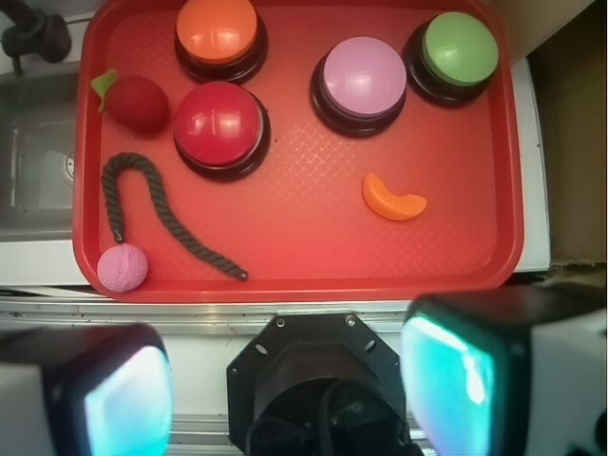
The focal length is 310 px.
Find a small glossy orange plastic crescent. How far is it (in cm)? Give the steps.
Location: (391, 199)
Opposite edges: (362, 188), (418, 214)
Size in pixels = sqrt((418 - 362)**2 + (214 - 188)**2) = 62 px
True size ~ 5.5 cm
Depth = focal length * true size / size in pixels = 310 * 5.5 / 62 = 27.5 cm
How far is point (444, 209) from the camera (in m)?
0.291
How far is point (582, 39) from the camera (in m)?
0.245
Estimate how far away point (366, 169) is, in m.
0.292
